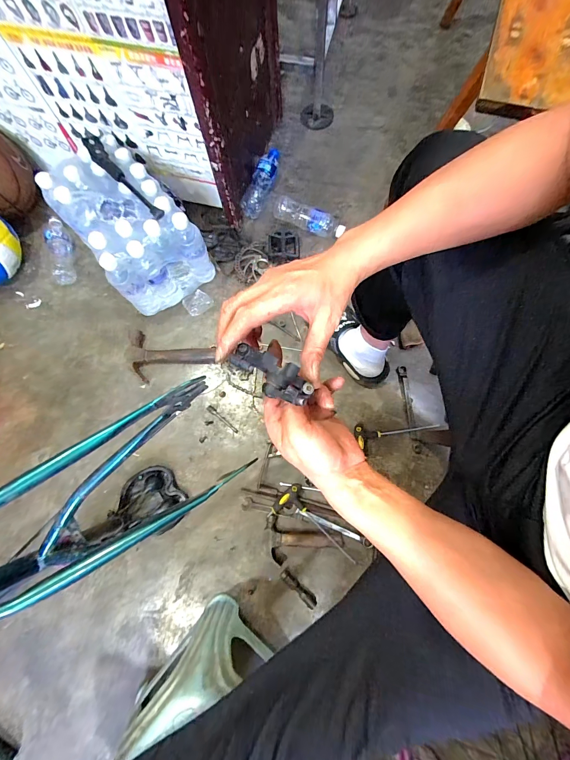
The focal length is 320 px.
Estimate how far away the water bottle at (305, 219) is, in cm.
92.8
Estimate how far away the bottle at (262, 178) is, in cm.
95.8
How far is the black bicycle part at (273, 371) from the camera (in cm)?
30.8
